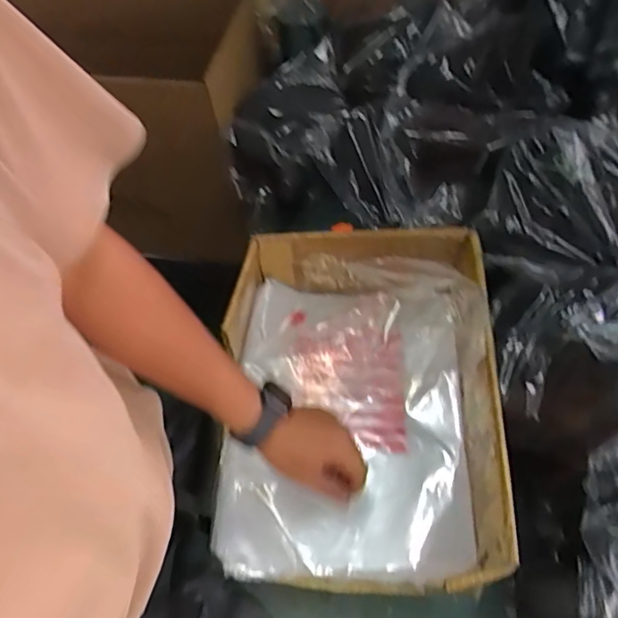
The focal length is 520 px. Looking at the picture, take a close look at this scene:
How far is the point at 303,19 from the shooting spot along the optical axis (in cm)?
96.1

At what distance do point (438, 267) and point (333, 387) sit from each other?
0.221 metres

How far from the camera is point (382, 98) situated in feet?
2.959

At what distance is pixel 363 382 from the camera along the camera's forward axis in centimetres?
73.1

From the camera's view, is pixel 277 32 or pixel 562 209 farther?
pixel 277 32

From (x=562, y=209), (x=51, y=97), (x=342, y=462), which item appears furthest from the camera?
(x=562, y=209)

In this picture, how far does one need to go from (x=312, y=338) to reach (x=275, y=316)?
0.080 meters

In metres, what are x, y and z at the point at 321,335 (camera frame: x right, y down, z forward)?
(0.017, 0.038, 0.744)

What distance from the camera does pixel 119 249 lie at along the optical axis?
44.4 centimetres

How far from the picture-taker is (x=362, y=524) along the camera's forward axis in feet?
2.178

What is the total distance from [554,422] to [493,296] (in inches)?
7.25

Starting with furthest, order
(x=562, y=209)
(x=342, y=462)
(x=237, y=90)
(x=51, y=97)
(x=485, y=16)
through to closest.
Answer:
(x=237, y=90), (x=485, y=16), (x=562, y=209), (x=342, y=462), (x=51, y=97)

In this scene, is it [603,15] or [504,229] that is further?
[603,15]

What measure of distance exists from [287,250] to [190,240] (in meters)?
0.432

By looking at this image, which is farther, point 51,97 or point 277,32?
point 277,32

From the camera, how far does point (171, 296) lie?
47.4 centimetres

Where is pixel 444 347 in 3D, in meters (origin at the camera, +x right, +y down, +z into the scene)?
(0.185, 0.053, 0.705)

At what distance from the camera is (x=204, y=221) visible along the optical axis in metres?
1.049

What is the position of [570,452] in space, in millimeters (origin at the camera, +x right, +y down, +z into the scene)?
(290, 159, 572)

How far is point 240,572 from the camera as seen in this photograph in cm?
58.2

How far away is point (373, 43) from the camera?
923 millimetres

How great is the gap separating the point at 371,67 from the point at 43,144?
674 mm

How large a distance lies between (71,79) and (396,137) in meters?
0.536
